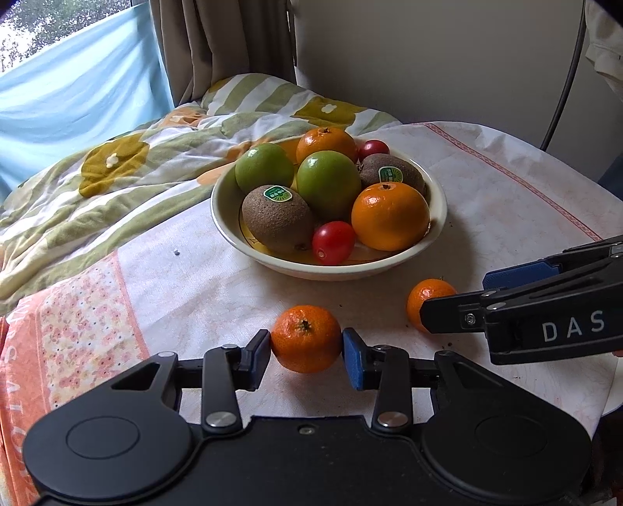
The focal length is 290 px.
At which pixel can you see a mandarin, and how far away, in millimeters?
(307, 338), 140 millimeters

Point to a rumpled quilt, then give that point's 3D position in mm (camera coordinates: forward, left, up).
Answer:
(129, 164), at (666, 499, 298)

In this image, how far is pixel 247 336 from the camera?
18.8cm

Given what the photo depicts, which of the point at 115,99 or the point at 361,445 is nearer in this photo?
the point at 361,445

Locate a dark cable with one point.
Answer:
(569, 79)

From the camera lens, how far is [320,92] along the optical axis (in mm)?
1204

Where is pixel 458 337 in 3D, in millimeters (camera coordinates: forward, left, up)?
(179, -106, -47)

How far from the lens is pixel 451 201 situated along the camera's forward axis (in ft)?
0.906

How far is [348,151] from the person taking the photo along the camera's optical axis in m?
0.260

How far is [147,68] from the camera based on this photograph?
0.962 metres

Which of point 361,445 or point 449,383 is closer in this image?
point 361,445

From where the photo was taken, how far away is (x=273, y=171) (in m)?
0.242

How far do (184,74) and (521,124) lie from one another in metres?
1.266

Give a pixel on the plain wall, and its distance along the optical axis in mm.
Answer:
(428,58), 709 mm

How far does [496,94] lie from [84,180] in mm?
1274

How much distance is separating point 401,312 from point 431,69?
0.948 metres

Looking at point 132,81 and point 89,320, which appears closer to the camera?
point 89,320

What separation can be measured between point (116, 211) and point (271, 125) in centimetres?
47.6

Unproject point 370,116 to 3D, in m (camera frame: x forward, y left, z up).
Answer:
(0.742, -0.184, 0.443)

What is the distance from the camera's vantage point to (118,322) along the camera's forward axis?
0.641 ft

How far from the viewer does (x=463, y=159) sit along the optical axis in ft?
1.110
